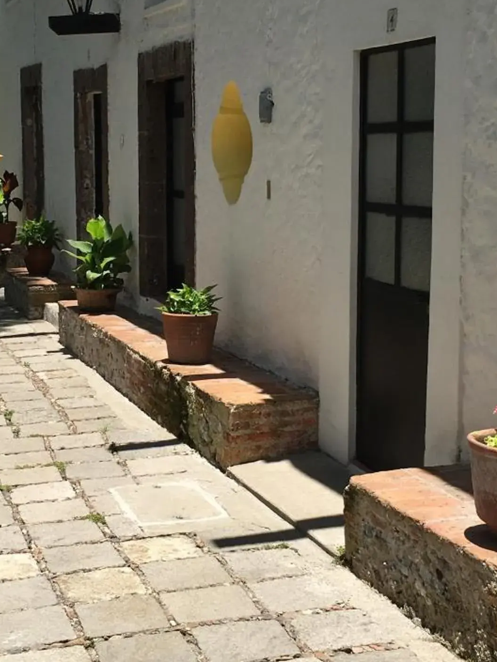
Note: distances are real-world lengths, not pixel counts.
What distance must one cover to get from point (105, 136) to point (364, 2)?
18.2ft

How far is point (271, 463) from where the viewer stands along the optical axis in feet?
19.4

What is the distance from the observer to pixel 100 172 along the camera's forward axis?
10503 millimetres

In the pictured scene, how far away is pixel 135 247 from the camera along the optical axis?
924 centimetres

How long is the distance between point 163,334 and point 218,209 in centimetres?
98

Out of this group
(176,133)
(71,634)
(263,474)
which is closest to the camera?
(71,634)

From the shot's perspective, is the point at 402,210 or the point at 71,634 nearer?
the point at 71,634

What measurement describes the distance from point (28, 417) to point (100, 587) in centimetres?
293

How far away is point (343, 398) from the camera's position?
5672 mm

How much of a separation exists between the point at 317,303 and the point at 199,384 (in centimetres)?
88

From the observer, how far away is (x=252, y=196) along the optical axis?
22.1ft

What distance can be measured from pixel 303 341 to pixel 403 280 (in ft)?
3.82

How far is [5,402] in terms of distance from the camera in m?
7.57

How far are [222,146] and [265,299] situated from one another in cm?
105

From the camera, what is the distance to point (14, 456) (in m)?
6.26

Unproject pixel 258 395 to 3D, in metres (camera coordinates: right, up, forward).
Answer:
(0.05, -0.35, 6.00)

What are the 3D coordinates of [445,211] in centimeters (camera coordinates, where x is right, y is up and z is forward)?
(82, 50, 461)

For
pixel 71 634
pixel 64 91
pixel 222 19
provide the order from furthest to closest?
pixel 64 91
pixel 222 19
pixel 71 634

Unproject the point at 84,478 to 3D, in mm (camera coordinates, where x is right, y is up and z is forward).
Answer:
(-882, -792, 5858)

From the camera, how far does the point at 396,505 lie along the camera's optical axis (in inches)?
165

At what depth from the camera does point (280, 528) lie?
16.8 feet

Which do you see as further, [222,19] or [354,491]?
[222,19]

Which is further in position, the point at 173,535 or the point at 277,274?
the point at 277,274
